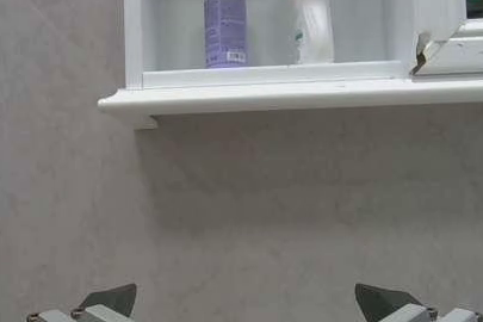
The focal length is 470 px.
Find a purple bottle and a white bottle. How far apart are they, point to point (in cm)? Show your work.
Purple bottle: at (224, 2), depth: about 47.4 cm
White bottle: at (314, 38), depth: about 47.5 cm
Gap in the image plane: about 9.8 cm
Depth gap = 47.5 - 47.4 = 0.1 cm
Straight-line distance = sqrt(gap in the image plane^2 + depth gap^2) = sqrt(9.8^2 + 0.1^2) = 9.8 cm
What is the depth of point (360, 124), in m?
0.546
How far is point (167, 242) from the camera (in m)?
0.560
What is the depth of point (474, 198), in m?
0.536
